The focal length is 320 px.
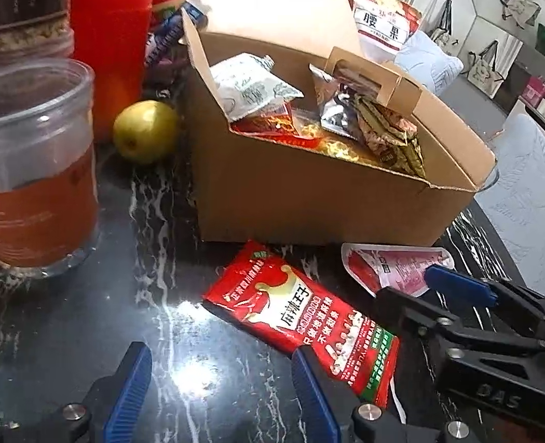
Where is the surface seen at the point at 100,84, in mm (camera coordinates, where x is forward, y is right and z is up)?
(212, -130, 116)

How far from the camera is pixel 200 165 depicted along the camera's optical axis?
0.720 feet

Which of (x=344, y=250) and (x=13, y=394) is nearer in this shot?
(x=13, y=394)

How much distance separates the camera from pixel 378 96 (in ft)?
0.923

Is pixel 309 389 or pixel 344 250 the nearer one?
pixel 309 389

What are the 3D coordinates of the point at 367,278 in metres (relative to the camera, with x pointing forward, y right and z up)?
(0.237, 0.074, -0.042)

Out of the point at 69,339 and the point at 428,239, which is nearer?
the point at 69,339

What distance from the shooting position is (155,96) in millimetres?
349

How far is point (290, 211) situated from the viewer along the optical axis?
0.690 ft

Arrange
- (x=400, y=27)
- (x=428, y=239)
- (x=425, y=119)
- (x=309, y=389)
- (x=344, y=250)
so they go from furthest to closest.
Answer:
(x=400, y=27), (x=425, y=119), (x=428, y=239), (x=344, y=250), (x=309, y=389)

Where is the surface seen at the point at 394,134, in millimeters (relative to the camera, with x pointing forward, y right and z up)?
(291, 121, 87)

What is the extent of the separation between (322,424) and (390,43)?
2.011 ft

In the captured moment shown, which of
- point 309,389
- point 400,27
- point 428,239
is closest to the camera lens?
point 309,389

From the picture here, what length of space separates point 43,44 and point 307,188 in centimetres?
18.5

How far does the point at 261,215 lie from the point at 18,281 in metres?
0.163

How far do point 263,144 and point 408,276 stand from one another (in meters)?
0.172

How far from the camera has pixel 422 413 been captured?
0.179 meters

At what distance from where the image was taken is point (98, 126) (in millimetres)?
239

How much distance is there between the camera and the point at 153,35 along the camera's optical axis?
11.70 inches

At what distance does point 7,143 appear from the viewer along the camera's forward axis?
95 millimetres

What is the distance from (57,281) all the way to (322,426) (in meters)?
0.169

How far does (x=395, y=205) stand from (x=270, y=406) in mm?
162

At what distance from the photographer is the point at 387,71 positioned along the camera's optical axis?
0.878 feet
